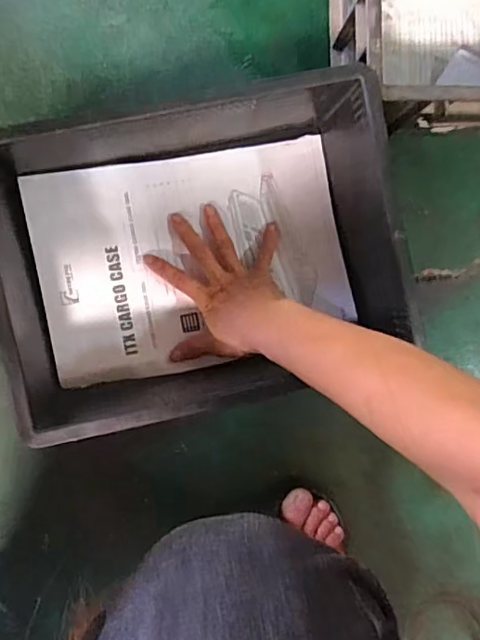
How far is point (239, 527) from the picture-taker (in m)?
0.227

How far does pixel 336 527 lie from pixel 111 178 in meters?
0.400

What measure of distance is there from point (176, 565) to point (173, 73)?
1.609 ft

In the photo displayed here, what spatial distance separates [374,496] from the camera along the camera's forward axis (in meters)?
0.565

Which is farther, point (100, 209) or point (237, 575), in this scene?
point (100, 209)

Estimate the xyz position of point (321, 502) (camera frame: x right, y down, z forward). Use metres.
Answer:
(0.077, 0.179, 0.532)

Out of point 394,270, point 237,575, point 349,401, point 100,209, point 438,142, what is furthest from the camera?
point 438,142

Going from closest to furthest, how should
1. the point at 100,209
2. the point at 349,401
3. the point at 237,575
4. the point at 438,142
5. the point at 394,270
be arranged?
the point at 237,575 → the point at 349,401 → the point at 394,270 → the point at 100,209 → the point at 438,142

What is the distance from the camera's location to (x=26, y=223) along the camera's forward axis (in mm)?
493

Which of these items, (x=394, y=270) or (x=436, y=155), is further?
(x=436, y=155)

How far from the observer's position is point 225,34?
561mm

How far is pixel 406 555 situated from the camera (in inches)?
21.52

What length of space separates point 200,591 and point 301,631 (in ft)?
0.123

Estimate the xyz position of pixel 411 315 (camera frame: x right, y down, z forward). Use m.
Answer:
(0.139, -0.003, 0.454)

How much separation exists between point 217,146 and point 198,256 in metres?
0.115

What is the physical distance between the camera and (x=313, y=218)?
0.553 metres

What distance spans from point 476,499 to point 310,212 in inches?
12.88

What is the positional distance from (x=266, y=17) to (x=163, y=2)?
0.107m

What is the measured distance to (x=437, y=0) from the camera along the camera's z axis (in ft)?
1.898

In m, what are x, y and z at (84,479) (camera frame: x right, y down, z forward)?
(-0.156, 0.159, 0.526)

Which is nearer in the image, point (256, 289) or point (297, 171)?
point (256, 289)

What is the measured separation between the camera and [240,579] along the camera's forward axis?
19.8 cm

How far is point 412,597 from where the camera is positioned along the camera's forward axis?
1.769ft
